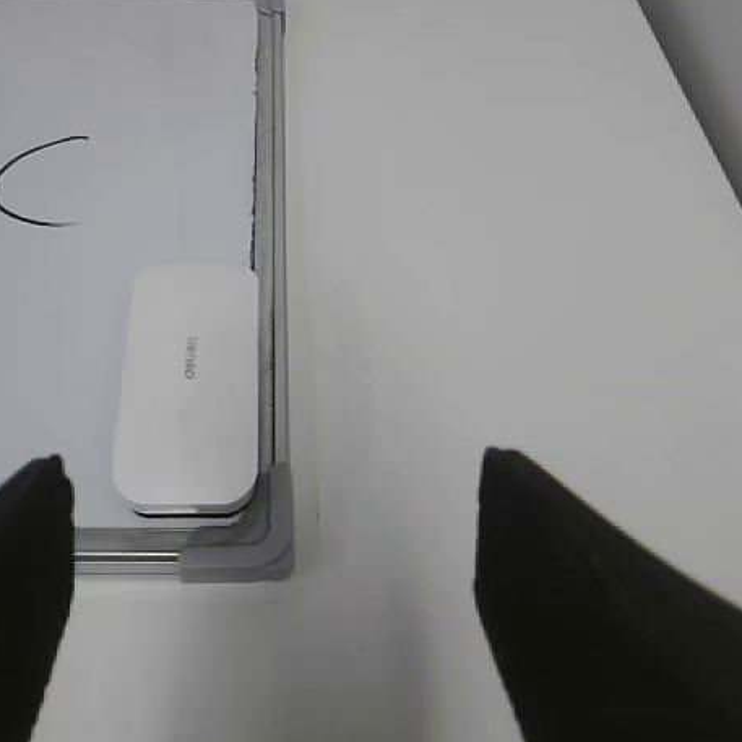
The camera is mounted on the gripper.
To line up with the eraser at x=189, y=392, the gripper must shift left.
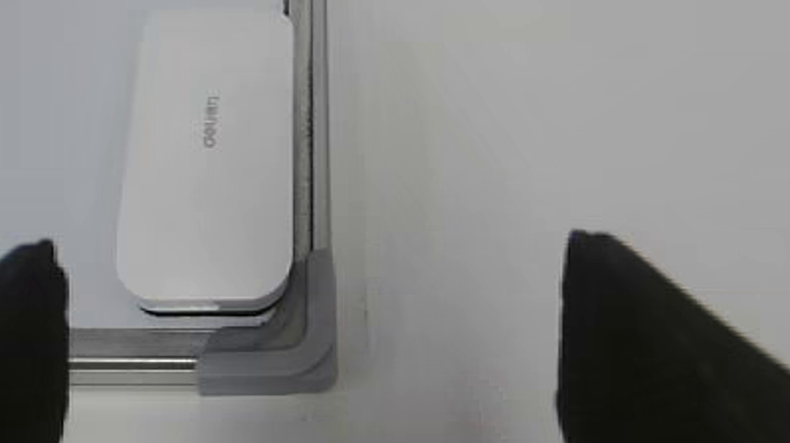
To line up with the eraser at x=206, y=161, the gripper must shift left.
